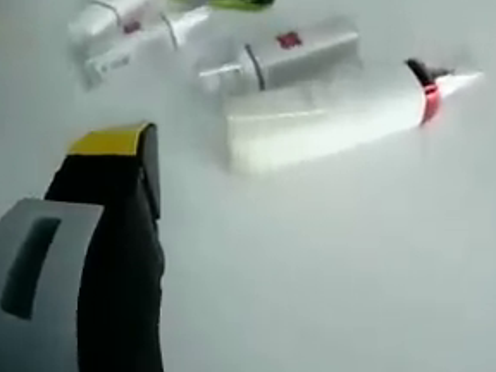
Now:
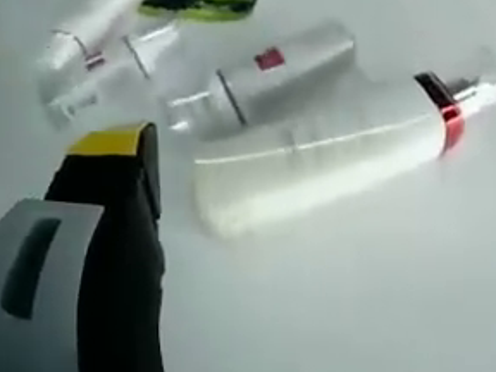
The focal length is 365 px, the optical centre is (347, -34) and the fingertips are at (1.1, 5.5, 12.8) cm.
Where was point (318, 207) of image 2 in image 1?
[326, 158]
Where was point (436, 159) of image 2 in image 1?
[418, 127]
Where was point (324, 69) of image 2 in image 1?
[334, 51]
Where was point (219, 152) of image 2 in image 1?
[242, 108]
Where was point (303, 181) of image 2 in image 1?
[314, 137]
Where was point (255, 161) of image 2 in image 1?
[272, 120]
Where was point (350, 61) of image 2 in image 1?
[354, 48]
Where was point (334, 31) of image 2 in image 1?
[343, 25]
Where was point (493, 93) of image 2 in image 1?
[466, 81]
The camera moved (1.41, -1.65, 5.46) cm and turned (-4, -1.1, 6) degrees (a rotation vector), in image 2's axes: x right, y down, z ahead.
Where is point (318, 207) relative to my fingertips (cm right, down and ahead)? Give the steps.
Match in image 1: (326, 158)
Lens distortion: too large to triangulate
Depth: about 15.1 cm
Right of the camera: about -1.4 cm
Down from the camera: about 11.9 cm
Offset = (right, down, depth) - fingertips = (-1.4, 11.9, 15.1) - (1.1, 5.5, 12.8) = (-2.5, 6.4, 2.3) cm
Between the fingers? no
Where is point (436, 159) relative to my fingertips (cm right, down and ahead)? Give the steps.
Match in image 1: (418, 127)
Lens distortion: too large to triangulate
Depth: about 17.0 cm
Right of the camera: about 4.7 cm
Down from the camera: about 10.2 cm
Offset = (right, down, depth) - fingertips = (4.7, 10.2, 17.0) - (1.1, 5.5, 12.8) = (3.6, 4.7, 4.2) cm
Between the fingers? no
